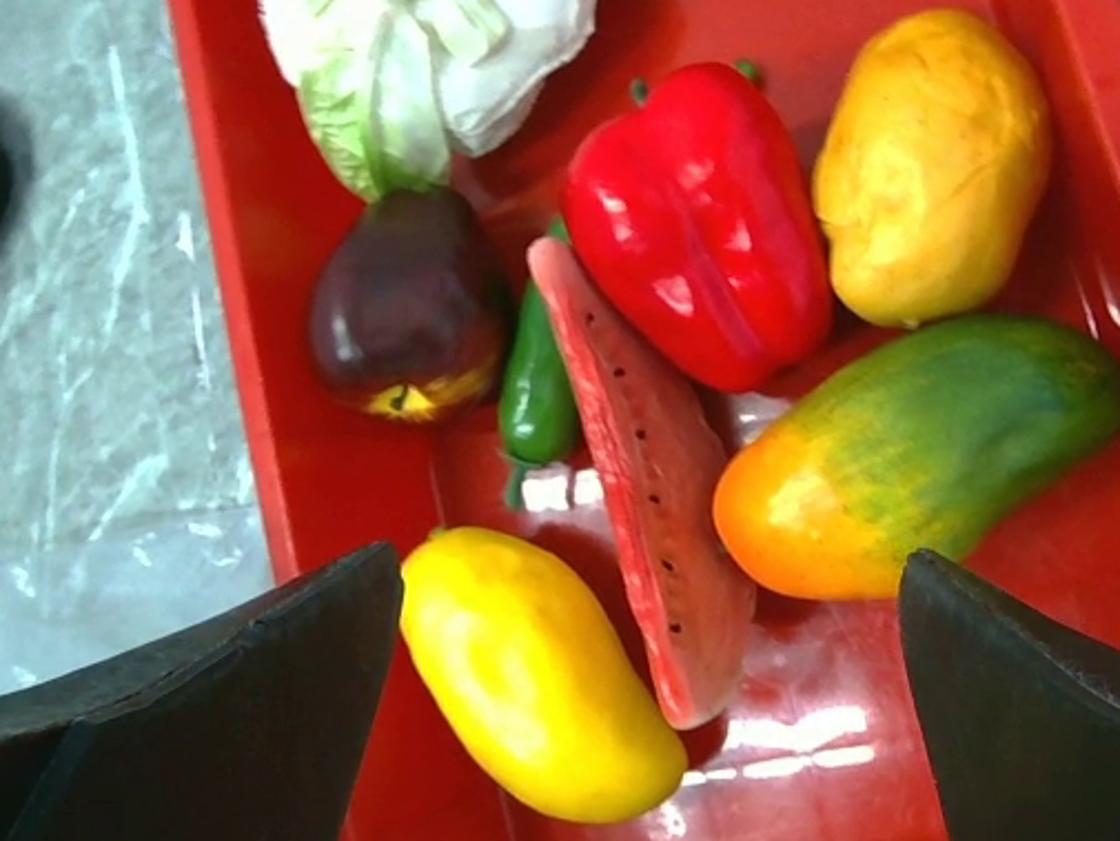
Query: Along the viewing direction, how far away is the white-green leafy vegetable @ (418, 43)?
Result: 28.9 cm
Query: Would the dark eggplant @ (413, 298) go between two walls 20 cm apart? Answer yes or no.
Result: yes
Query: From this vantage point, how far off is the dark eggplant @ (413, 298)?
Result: 29.3 cm
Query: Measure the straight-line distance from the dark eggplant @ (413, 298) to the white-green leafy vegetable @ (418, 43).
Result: 8.5 cm
